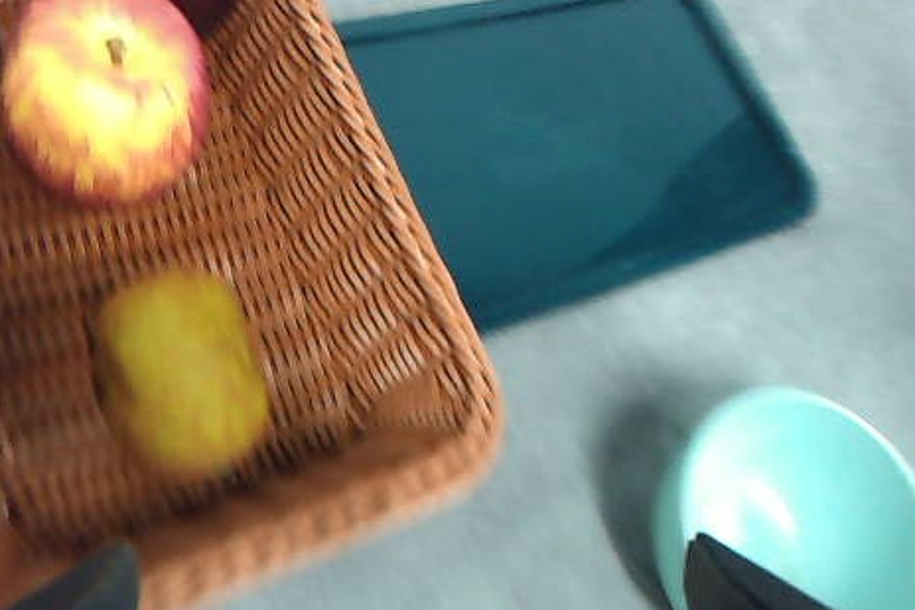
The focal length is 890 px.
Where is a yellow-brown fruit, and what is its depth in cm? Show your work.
Position in the image: (178, 372)
Edge pixels: (101, 404), (258, 352)
Span in the image = sqrt((258 - 101)^2 + (404 - 352)^2) = 165 px
Real span: about 5.4 cm
Depth = focal length * real span / span in the image = 890 * 5.4 / 165 = 29.1 cm
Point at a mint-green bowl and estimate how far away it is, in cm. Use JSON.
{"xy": [805, 508], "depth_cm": 40.8}
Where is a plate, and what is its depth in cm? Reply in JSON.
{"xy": [570, 141], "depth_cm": 44.7}
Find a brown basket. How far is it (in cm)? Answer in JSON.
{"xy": [359, 267], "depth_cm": 34.0}
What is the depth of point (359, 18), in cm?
43.4
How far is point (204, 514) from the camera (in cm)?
30.7
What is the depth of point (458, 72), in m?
0.439
